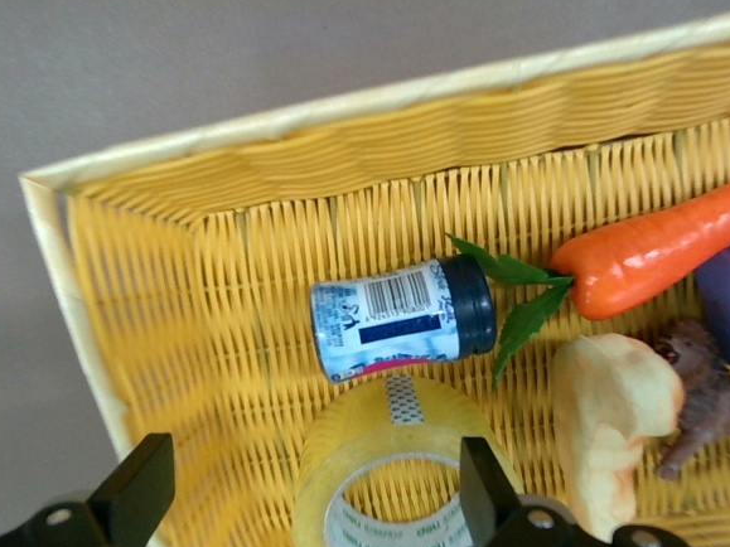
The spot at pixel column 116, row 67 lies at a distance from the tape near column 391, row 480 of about 10.3 inches.
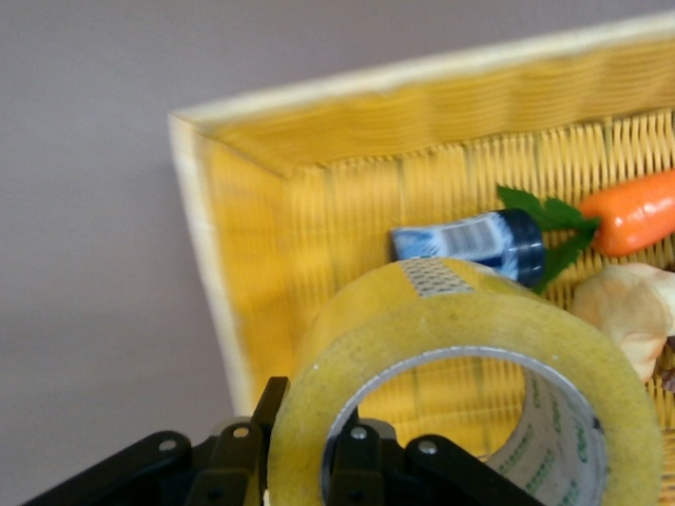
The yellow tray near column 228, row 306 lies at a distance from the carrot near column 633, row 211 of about 8.9 inches.
